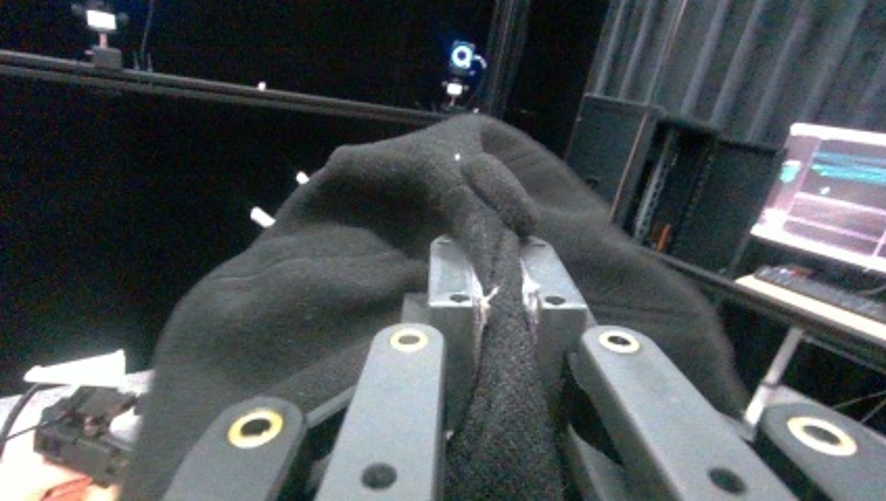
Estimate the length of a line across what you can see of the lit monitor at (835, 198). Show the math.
Real size ≈ 36.2 cm
Opposite edges: (817, 256), (858, 130)
Size in the image = sqrt((858 - 817)^2 + (256 - 130)^2) = 133 px
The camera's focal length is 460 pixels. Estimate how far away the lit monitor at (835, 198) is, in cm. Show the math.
Distance = focal length * real size / size in the image = 460 * 36.2 / 133 = 125.2 cm
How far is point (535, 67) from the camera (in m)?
1.57
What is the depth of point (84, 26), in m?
0.88
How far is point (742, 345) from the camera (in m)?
1.74
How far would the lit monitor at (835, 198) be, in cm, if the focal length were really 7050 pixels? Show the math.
Distance = focal length * real size / size in the image = 7050 * 36.2 / 133 = 1918.9 cm
